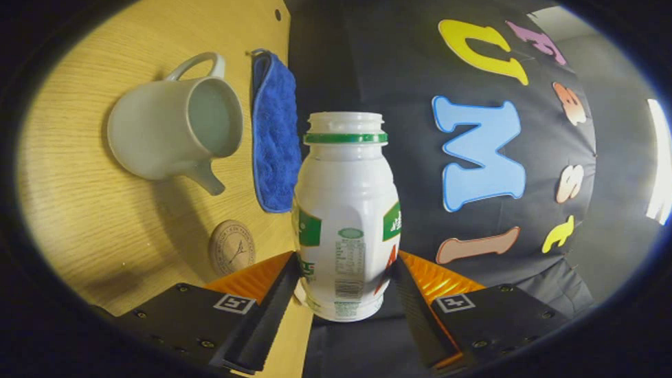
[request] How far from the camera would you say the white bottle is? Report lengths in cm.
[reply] 9.3
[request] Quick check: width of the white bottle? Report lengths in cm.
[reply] 5.6
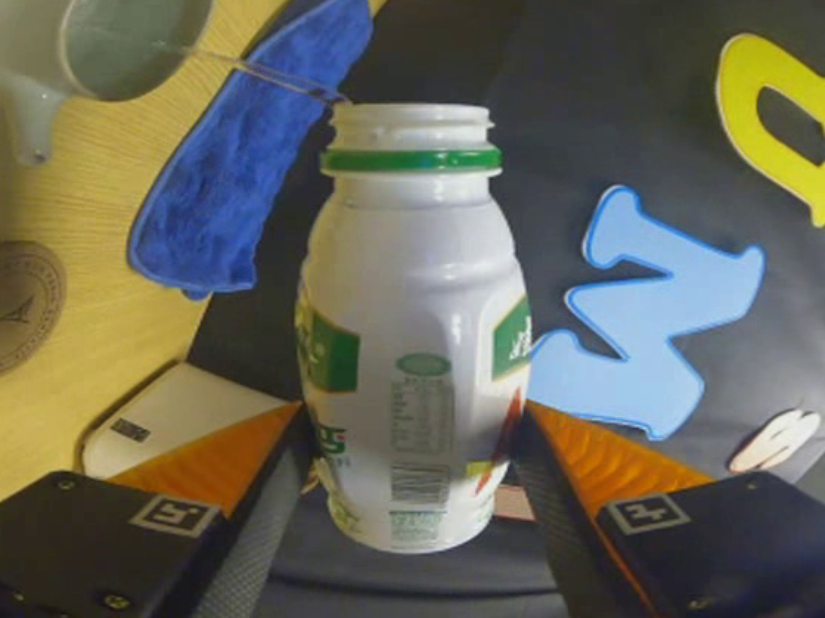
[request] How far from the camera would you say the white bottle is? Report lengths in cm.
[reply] 9.3
